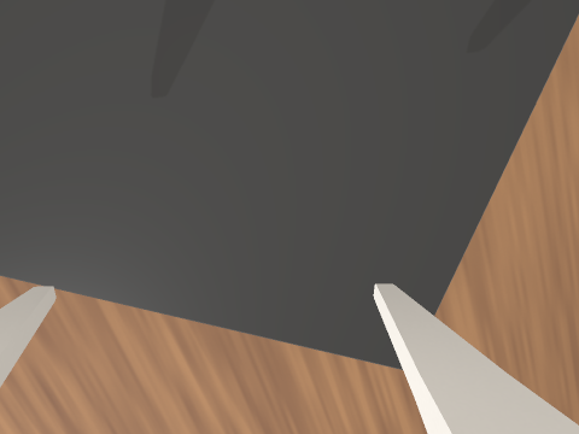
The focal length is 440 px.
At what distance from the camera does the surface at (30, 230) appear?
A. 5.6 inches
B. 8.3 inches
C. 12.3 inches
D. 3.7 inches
A
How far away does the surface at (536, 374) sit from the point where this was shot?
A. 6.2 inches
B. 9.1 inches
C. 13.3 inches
B
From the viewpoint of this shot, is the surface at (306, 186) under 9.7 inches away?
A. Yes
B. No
A
